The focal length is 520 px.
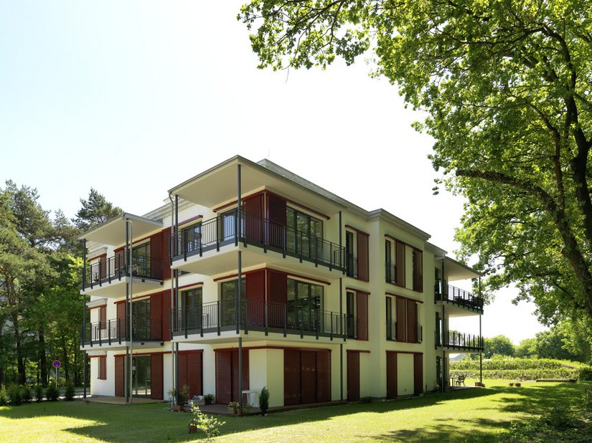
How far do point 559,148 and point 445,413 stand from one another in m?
10.0

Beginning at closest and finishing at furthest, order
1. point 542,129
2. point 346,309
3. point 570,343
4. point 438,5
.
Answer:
point 438,5 → point 542,129 → point 346,309 → point 570,343

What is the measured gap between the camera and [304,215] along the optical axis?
23.1m

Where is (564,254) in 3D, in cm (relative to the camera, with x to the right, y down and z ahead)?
(937, 117, 1831)

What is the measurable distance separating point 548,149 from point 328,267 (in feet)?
32.1

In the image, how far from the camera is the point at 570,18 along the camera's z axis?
12867 mm

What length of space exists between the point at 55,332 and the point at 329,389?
98.4ft

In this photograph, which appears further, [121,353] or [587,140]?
[121,353]

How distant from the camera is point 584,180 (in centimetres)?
1538

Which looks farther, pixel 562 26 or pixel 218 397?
pixel 218 397

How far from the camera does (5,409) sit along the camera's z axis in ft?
78.0

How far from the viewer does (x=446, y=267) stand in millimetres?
36969

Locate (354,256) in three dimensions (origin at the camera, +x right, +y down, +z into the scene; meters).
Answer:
(2.91, 1.74, 26.22)

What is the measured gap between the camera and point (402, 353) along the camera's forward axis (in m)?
28.4

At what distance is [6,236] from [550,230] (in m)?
37.7

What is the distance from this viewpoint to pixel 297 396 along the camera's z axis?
21.3 m

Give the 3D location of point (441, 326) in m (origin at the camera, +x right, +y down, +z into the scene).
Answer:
(9.55, 6.89, 34.38)

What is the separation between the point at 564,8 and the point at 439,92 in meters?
3.55

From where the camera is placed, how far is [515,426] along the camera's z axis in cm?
1409

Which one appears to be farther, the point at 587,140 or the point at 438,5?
the point at 587,140

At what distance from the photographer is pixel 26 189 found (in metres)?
50.4

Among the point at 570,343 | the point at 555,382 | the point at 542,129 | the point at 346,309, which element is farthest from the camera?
the point at 570,343

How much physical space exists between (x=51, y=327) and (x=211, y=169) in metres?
30.7
